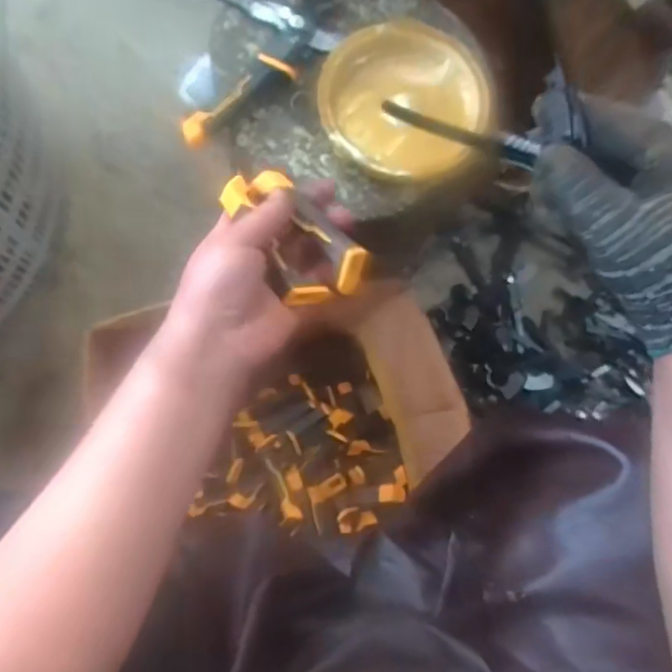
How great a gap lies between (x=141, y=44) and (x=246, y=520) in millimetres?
734

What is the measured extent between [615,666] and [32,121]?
72.3 cm

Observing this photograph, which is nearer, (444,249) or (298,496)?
(298,496)

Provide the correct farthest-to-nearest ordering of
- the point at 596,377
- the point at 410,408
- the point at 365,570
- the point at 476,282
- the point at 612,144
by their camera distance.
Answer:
the point at 476,282, the point at 596,377, the point at 410,408, the point at 365,570, the point at 612,144

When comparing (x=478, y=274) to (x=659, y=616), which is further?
(x=478, y=274)

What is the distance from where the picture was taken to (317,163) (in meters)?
0.439

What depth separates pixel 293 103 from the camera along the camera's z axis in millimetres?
446

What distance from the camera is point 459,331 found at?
0.714 meters

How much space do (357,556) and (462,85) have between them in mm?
413

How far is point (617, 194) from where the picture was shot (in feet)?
0.943

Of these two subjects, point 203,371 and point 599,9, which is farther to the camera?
point 599,9

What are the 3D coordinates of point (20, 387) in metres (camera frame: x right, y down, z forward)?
(-0.417, 0.068, 0.729)

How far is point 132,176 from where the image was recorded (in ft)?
2.568

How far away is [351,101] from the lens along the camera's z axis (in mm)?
448

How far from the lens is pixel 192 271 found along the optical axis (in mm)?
327

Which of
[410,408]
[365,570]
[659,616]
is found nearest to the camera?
[659,616]

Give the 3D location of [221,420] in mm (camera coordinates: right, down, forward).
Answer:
(-66, 49, 316)

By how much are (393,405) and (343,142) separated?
1.008 feet

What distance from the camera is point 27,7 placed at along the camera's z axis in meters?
0.828

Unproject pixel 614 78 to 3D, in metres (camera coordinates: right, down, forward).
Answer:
(0.366, -0.338, 0.724)

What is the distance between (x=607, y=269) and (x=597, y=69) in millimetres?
571

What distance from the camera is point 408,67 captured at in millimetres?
454

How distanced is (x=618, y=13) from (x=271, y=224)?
2.003ft
